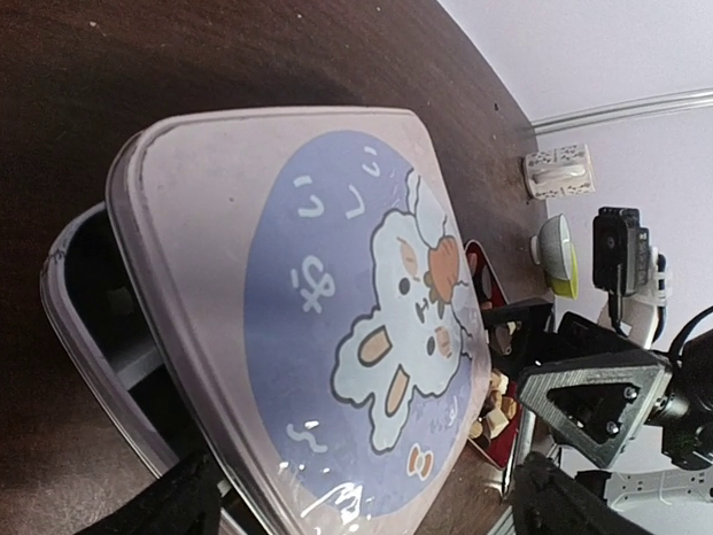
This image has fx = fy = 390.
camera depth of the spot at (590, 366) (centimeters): 16.0
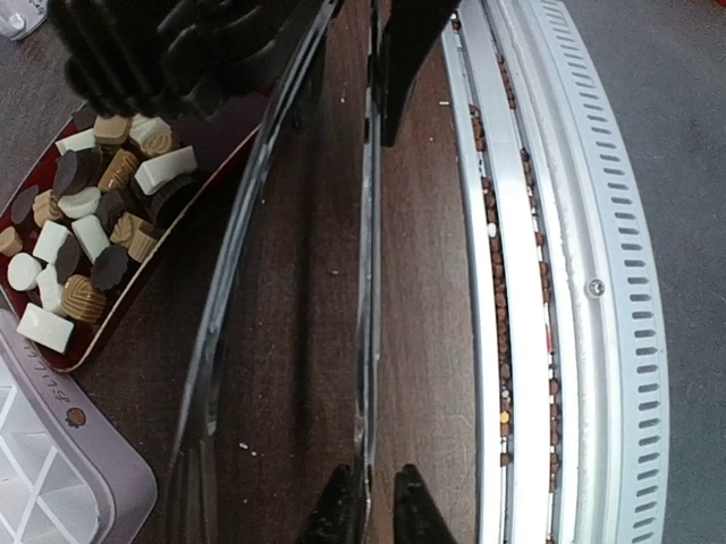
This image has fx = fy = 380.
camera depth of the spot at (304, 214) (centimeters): 21.7
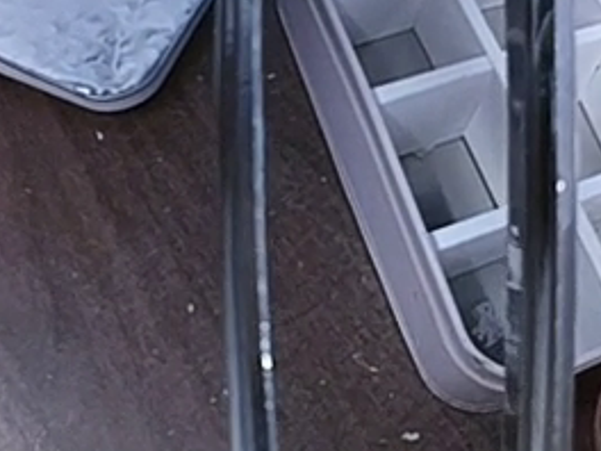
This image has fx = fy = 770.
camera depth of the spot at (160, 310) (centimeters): 24.3
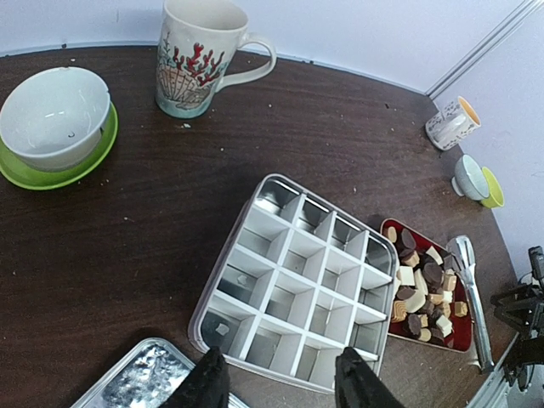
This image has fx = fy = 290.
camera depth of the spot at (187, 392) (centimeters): 6.2
